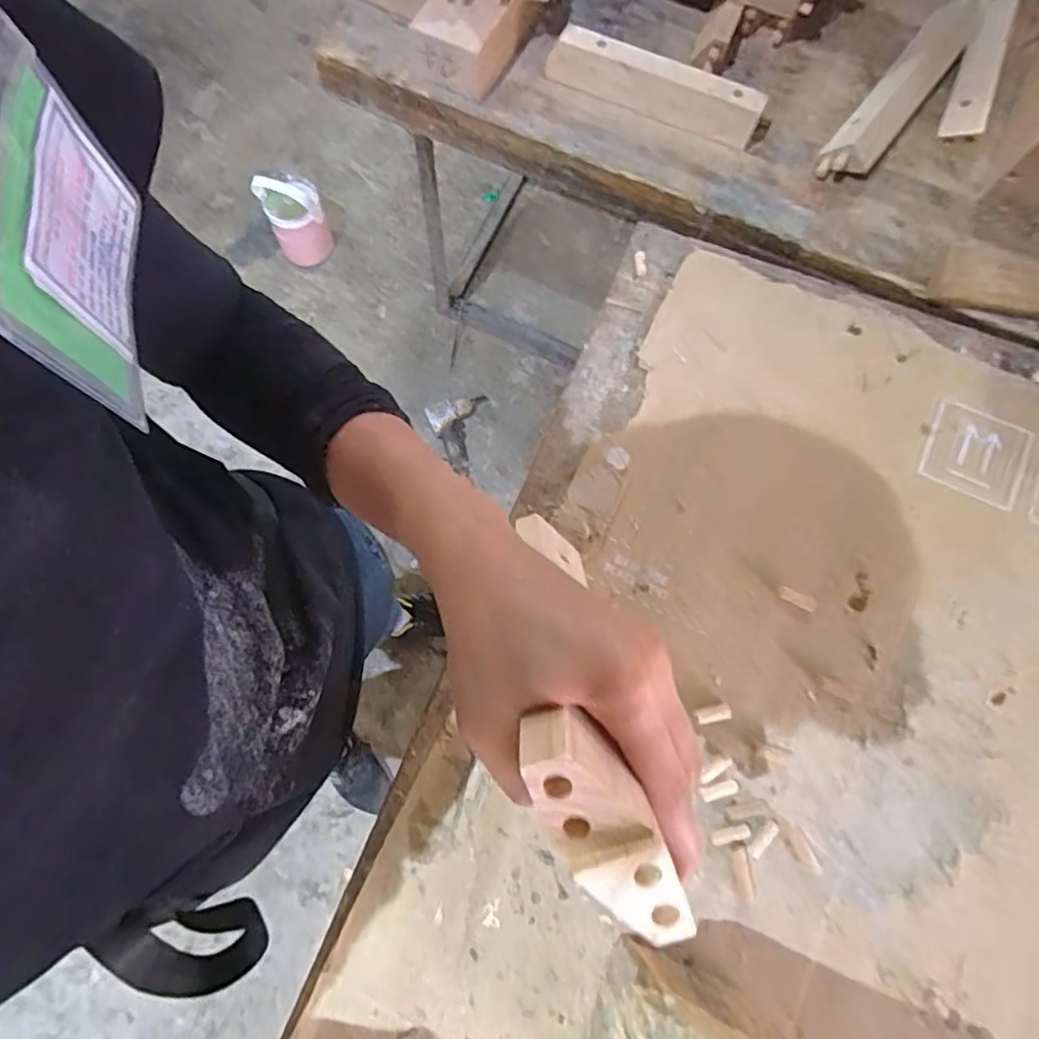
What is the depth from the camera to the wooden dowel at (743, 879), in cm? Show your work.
Edges: (738, 847), (749, 904)
Physical size across the view ≈ 4.4 cm
Size in the image = √((749 - 738)² + (904 - 847)²) = 58 px
Focal length ≈ 630 px
Distance from the camera = focal length · physical size / size in the image = 630 · 4.4 / 58 = 47.8 cm
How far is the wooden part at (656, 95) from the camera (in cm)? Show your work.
Edges: (550, 49), (759, 125)
Physical size across the view ≈ 23.5 cm
Size in the image = √((759 - 550)² + (125 - 49)²) = 222 px
Distance from the camera = focal length · physical size / size in the image = 630 · 23.5 / 222 = 66.7 cm
